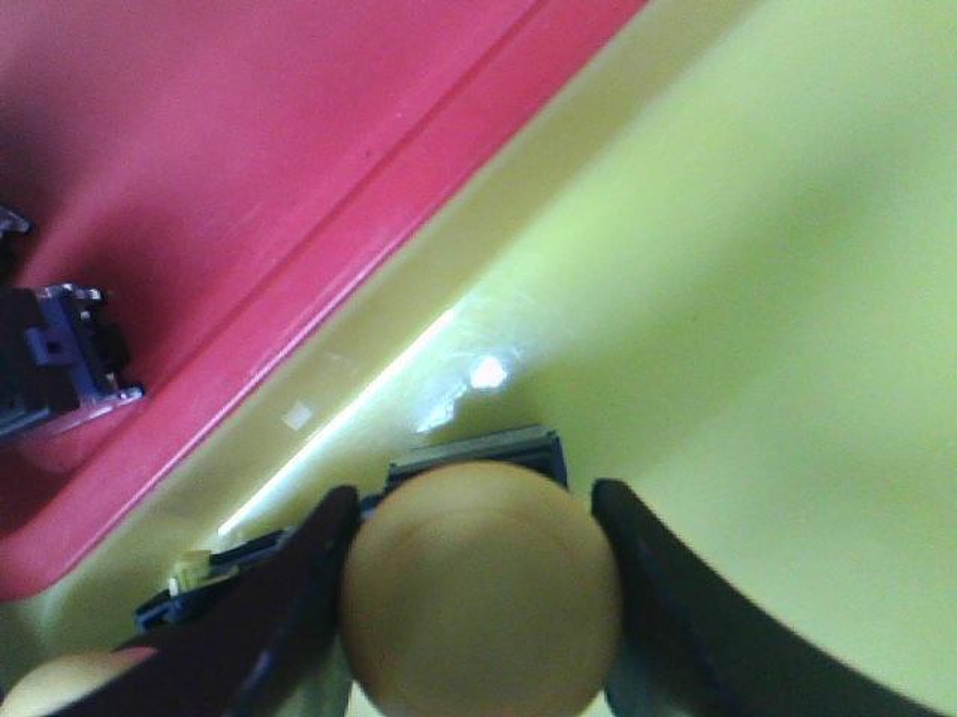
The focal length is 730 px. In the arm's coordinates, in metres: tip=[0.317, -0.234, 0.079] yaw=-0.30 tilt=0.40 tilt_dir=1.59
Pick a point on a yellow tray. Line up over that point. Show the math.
Yellow tray: pixel (696, 277)
Where the gripper would land: (493, 543)
Offset right in the picture ≈ 0.042 m
Offset up in the picture ≈ 0.047 m
Picture right, in the arm's axes = (cos(yaw), sin(yaw)) = (cos(-0.30), sin(-0.30)) = (0.955, -0.296)
Picture up, in the arm's axes = (-sin(yaw), cos(yaw)) = (0.296, 0.955)
Move = offset right * picture right + offset up * picture up = 0.042 * (0.955, -0.296) + 0.047 * (0.296, 0.955) = (0.054, 0.032) m
New position = tip + move = (0.317, -0.234) + (0.054, 0.032) = (0.371, -0.202) m
Length of the move = sqrt(0.054^2 + 0.032^2) = 0.063 m
Lined up before the move (within 0.02 m)? 0.063 >= 0.02, so no
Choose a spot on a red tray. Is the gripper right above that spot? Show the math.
Red tray: pixel (217, 163)
Where the gripper would land: (493, 543)
Offset right in the picture ≈ -0.075 m
Offset up in the picture ≈ 0.079 m
Picture right, in the arm's axes = (cos(yaw), sin(yaw)) = (cos(-0.30), sin(-0.30)) = (0.955, -0.296)
Picture up, in the arm's axes = (-sin(yaw), cos(yaw)) = (0.296, 0.955)
Move = offset right * picture right + offset up * picture up = -0.075 * (0.955, -0.296) + 0.079 * (0.296, 0.955) = (-0.048, 0.098) m
New position = tip + move = (0.317, -0.234) + (-0.048, 0.098) = (0.269, -0.136) m
Length of the move = sqrt((-0.048)^2 + 0.098^2) = 0.109 m
Lined up (within 0.02 m)? 0.109 >= 0.02, so no
